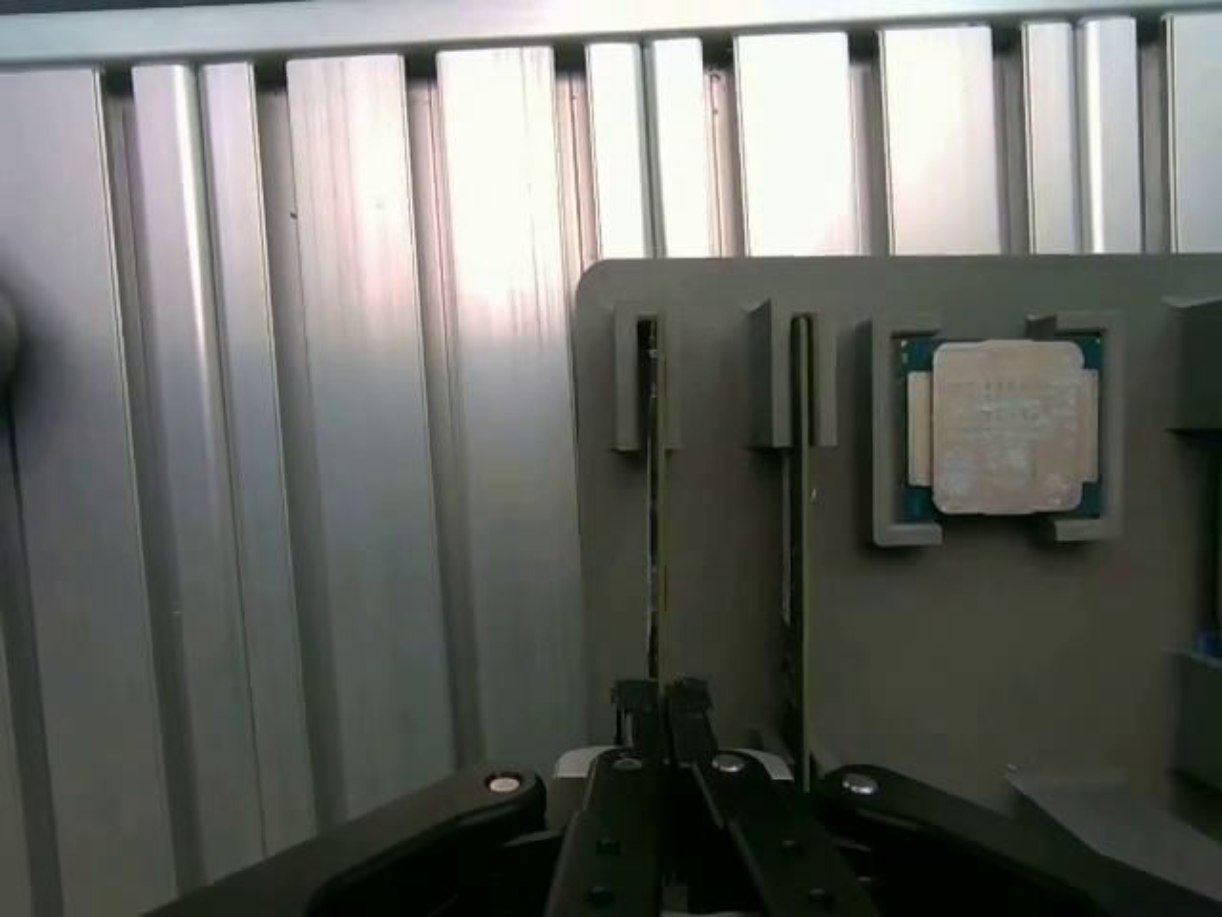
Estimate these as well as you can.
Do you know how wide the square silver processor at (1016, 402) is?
About 4.3 cm across.

